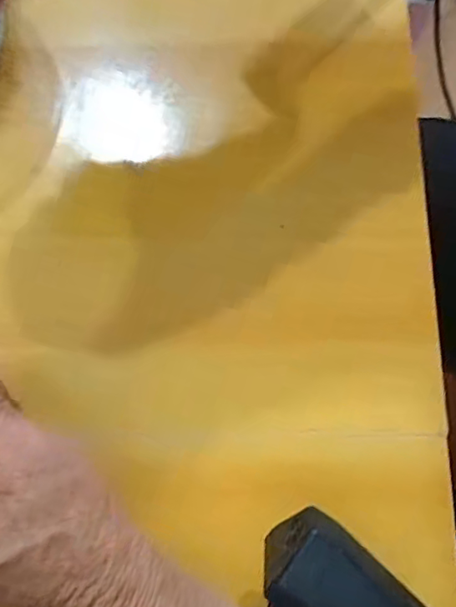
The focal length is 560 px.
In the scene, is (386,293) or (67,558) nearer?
(67,558)

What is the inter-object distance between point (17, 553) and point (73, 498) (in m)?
0.023

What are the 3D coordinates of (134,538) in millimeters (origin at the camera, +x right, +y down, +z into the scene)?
(-33, 84, 193)

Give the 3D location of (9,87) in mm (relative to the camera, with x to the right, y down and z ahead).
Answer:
(-110, -108, 277)

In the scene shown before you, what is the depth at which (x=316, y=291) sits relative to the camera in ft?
0.870

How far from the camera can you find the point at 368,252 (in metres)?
0.268

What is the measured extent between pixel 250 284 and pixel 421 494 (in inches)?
4.71

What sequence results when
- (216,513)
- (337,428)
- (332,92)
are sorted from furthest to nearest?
(332,92)
(337,428)
(216,513)

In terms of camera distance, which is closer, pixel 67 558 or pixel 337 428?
pixel 67 558

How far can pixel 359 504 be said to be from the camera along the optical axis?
239 millimetres

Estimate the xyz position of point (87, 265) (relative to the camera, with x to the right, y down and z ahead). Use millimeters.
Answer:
(-67, -17, 259)

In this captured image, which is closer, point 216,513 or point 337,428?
point 216,513

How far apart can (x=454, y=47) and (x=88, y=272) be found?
0.813 metres

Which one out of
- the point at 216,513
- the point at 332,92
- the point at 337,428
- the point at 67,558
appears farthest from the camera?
the point at 332,92

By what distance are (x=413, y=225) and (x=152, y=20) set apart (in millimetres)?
165

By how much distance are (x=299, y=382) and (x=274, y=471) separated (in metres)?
0.042

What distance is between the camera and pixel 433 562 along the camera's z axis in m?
0.233

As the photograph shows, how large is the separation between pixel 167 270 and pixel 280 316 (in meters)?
0.057

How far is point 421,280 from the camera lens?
0.264 m

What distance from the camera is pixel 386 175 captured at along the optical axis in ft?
0.908

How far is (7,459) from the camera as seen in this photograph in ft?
0.581

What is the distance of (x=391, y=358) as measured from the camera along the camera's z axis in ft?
0.855

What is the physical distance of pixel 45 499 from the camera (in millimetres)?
176
